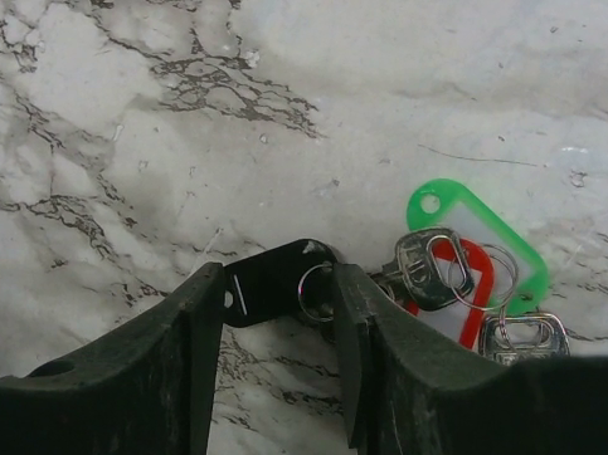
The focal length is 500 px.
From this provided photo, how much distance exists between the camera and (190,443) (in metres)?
0.100

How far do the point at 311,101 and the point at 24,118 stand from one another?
0.395ft

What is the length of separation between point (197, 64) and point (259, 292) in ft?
0.279

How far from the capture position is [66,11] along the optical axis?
192 millimetres

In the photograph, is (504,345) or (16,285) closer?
(504,345)

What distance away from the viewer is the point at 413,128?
158 mm

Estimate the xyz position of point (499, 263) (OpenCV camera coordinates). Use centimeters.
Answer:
(5.9, 1.1, 15.1)

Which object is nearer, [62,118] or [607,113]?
[607,113]

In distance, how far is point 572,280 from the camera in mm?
146

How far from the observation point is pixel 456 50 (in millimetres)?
154

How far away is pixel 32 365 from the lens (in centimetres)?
19.6

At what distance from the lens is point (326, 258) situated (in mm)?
162

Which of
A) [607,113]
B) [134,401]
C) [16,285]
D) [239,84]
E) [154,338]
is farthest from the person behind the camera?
[16,285]

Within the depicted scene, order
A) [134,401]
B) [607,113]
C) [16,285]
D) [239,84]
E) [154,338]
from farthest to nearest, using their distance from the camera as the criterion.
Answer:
[16,285]
[239,84]
[607,113]
[154,338]
[134,401]

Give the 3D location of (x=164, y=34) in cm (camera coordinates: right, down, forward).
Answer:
(-5.2, -7.2, 18.1)

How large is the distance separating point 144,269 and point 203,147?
50 mm

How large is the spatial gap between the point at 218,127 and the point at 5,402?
0.142 meters

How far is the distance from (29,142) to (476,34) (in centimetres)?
17.3

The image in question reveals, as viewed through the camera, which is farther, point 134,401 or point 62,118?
point 62,118

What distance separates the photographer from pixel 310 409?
16.7 cm

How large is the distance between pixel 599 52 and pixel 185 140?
0.136 m

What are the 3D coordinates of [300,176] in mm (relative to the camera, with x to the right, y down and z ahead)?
(-1, -17, 167)

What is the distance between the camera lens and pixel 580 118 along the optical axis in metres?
0.145
